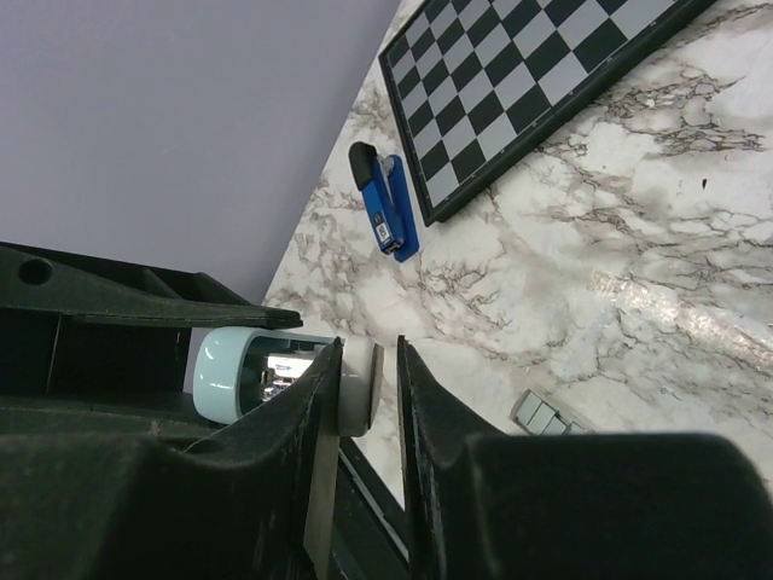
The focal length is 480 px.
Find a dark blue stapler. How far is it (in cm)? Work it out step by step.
Pixel: (379, 175)
Edges: (371, 145), (400, 262)
Span in the image = √((400 − 371)² + (262 − 145)²) = 121 px
Actual span ≈ 14.4 cm
Distance = focal length × actual span ÷ span in the image = 480 × 14.4 ÷ 121 = 57.1 cm
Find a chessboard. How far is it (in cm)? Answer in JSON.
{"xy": [487, 75], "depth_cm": 47.5}
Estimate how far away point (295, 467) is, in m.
0.080
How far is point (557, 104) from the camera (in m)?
0.399
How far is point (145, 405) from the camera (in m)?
0.151
